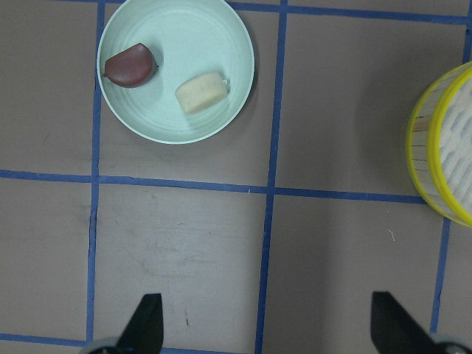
**Would it be false to say the cream-white bun seen at [201, 93] is to the right of the dark reddish-brown bun seen at [130, 65] from the camera's view?**
no

**If a scanner bar swept this photo starting at its right side, which would it pass over later, the dark reddish-brown bun seen at [130, 65] or the cream-white bun seen at [201, 93]?**
the dark reddish-brown bun

